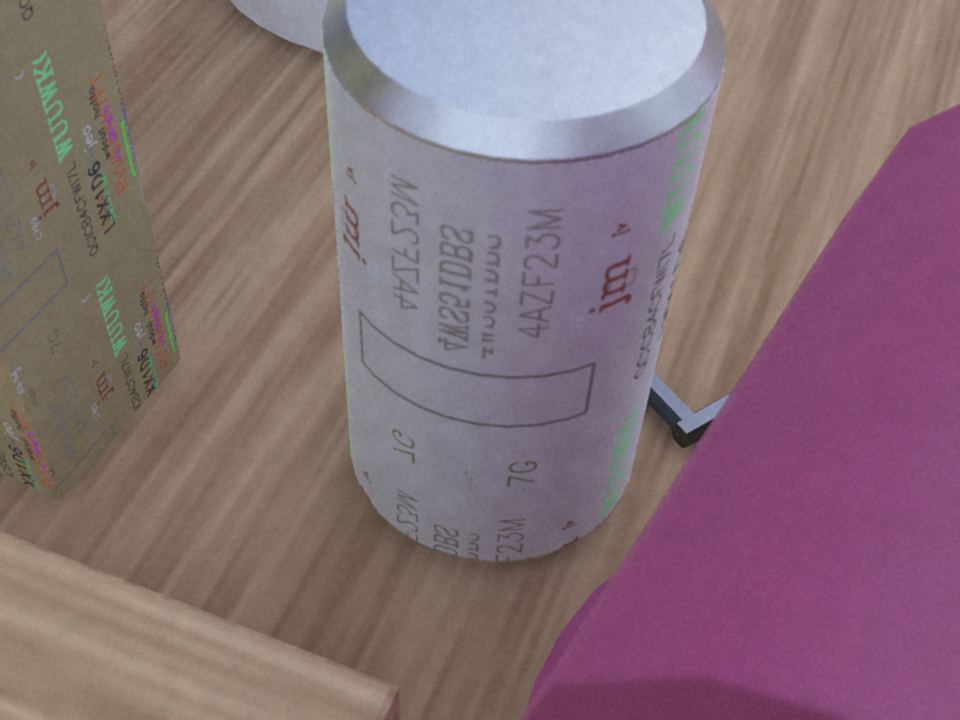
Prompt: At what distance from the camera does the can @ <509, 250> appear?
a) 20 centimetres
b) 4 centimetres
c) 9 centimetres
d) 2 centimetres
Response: a

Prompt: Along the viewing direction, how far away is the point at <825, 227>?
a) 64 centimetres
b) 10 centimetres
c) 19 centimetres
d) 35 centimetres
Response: d

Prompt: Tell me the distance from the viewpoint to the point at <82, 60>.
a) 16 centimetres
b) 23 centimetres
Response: b

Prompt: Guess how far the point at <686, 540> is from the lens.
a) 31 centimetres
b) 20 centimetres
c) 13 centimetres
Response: c

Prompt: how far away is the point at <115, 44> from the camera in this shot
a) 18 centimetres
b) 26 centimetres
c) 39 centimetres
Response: c

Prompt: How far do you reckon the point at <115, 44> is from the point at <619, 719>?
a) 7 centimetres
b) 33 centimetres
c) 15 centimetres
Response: b

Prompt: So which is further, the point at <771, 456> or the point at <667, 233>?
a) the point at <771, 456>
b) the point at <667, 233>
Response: b

